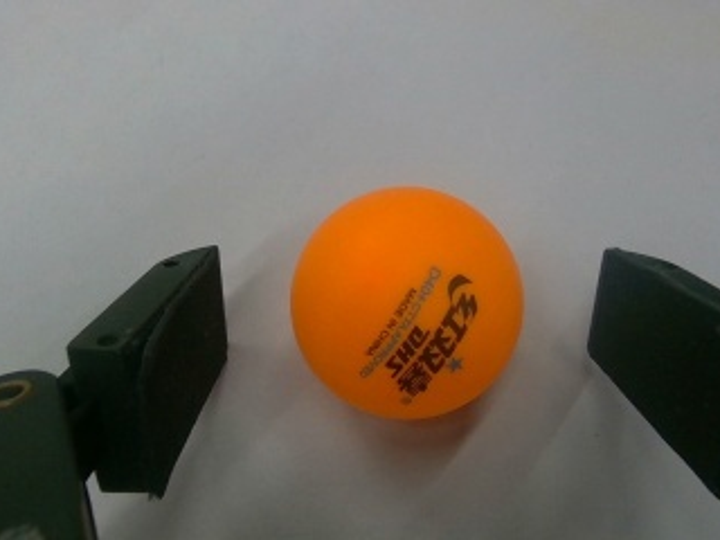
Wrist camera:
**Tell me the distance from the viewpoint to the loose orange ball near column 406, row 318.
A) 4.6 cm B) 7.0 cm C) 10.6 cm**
B

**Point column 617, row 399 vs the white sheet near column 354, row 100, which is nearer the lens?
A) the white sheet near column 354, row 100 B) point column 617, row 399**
B

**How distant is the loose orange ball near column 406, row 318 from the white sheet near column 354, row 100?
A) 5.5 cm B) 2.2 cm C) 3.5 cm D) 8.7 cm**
D

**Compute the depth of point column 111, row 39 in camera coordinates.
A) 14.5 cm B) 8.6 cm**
A

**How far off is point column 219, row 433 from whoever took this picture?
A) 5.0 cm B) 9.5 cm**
B

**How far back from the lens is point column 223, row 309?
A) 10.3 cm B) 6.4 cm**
A

